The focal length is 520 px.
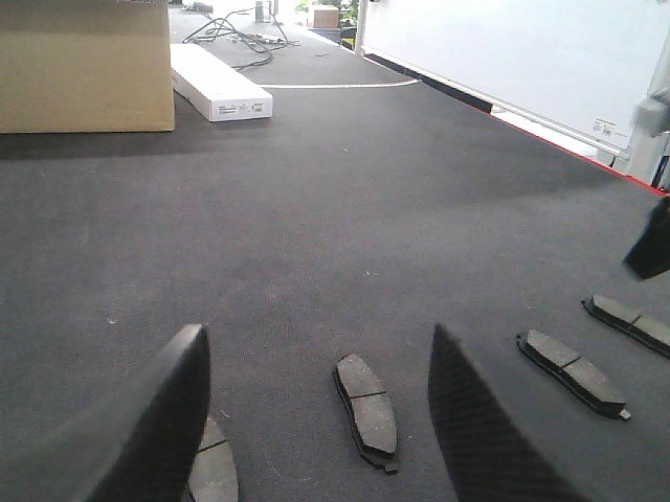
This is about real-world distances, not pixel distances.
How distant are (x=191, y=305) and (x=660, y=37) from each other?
3.006 feet

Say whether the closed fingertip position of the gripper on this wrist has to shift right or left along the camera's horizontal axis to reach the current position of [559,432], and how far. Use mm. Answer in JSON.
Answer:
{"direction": "right", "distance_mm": 35}

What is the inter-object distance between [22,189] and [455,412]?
760 millimetres

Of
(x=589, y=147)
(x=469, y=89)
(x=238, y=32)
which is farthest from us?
(x=238, y=32)

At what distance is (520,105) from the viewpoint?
1.229m

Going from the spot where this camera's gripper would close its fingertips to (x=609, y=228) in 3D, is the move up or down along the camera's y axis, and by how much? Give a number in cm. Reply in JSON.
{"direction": "up", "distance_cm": 3.2}

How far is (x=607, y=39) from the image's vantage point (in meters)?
1.000

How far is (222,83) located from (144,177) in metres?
0.431

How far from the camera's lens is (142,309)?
510 millimetres

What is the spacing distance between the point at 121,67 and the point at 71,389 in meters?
0.637

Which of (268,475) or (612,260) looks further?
(612,260)

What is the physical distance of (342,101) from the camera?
4.200 ft

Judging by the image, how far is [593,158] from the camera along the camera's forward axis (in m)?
1.053

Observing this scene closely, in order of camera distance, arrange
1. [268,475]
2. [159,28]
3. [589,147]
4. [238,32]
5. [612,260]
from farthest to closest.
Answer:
1. [238,32]
2. [589,147]
3. [159,28]
4. [612,260]
5. [268,475]

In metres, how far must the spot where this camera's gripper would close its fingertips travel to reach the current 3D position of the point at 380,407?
0.313

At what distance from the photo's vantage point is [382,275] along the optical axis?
597 mm

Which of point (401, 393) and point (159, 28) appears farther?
point (159, 28)

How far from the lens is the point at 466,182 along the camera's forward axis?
87.5cm

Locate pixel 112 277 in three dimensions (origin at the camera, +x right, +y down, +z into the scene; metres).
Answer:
(-0.220, 0.051, 0.552)

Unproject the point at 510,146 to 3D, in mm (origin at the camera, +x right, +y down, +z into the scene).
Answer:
(392, -170, 1066)

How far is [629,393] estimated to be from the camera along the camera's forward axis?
46.3 centimetres

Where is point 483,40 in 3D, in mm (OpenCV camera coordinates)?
(417, -485, 1325)

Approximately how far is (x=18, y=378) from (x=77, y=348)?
0.050 metres

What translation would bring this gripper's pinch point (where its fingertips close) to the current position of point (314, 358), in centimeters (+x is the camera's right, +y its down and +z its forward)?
(-0.5, 8.7, 34.7)

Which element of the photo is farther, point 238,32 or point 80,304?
point 238,32

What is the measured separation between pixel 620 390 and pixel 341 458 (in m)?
0.269

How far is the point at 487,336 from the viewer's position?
20.35 inches
